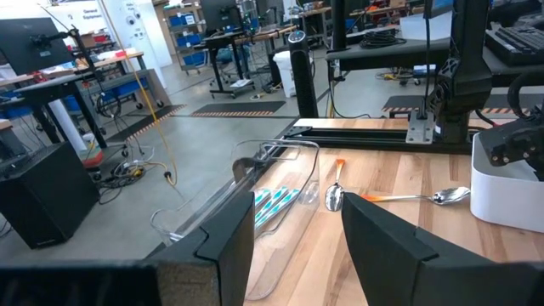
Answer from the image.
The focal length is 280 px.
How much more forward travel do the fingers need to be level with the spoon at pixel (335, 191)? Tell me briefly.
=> Approximately 34.8 cm.
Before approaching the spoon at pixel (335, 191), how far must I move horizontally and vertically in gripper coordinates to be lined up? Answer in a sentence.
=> You'd move 9.8 cm to the right and 17.5 cm down.
